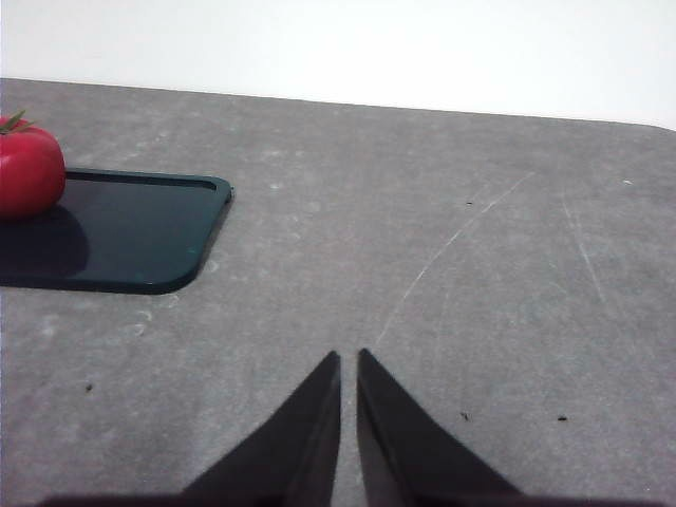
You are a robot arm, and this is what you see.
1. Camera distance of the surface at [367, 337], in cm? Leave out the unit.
29.5
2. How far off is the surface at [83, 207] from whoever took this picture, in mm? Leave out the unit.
390
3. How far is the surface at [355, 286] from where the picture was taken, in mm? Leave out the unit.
336
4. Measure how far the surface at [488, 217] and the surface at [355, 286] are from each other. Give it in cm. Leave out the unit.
17.0
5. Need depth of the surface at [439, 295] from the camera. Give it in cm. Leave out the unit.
33.6
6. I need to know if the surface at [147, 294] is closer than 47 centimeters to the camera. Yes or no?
Yes
